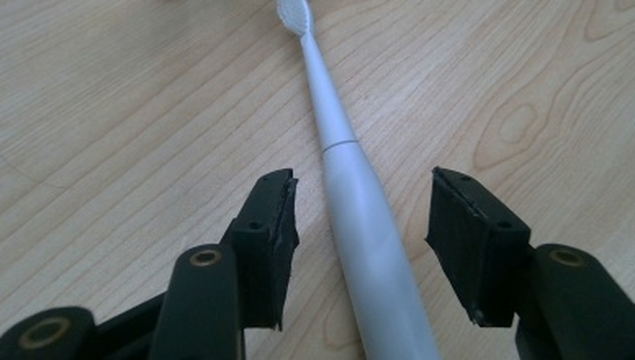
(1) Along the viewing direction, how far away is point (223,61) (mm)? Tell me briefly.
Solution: The depth is 172mm.
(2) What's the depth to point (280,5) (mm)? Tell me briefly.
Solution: Approximately 167mm.
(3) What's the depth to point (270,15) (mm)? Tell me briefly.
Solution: Close to 179mm.
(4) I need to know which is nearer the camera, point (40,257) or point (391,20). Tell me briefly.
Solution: That's point (40,257).
